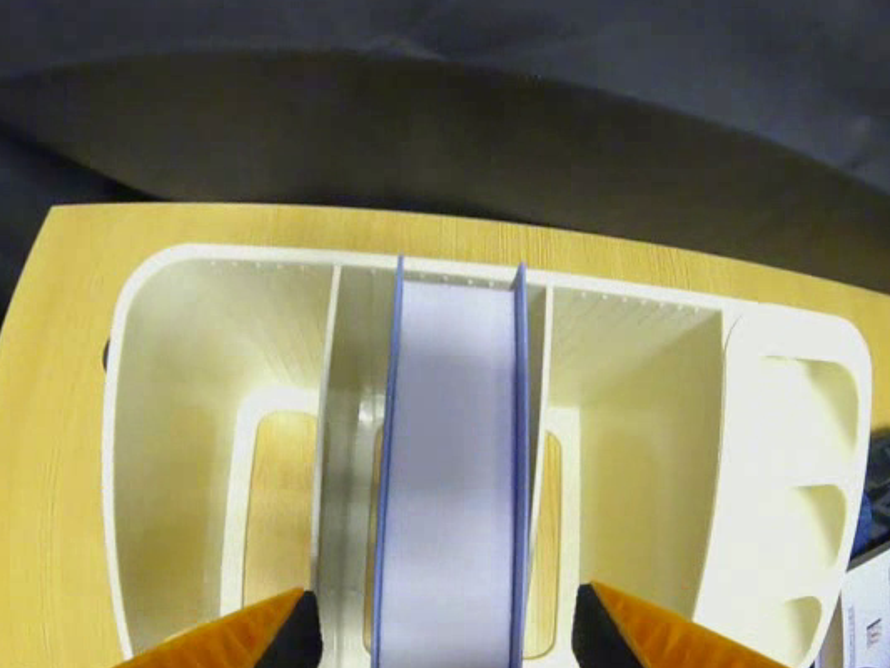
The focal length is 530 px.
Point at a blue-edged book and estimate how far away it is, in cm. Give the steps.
Position in the image: (450, 536)
Edge pixels: (376, 541), (525, 549)
Apparent span = √((525 − 376)² + (549 − 541)²) = 149 px
Physical span ≈ 3.1 cm
Depth = focal length × physical span / apparent span = 530 × 3.1 / 149 = 11.0 cm
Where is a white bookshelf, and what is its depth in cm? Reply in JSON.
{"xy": [162, 319], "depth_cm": 18.6}
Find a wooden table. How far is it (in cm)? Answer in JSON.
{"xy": [39, 436], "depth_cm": 30.0}
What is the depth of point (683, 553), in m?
0.21
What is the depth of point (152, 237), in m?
0.36
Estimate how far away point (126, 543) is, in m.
0.16
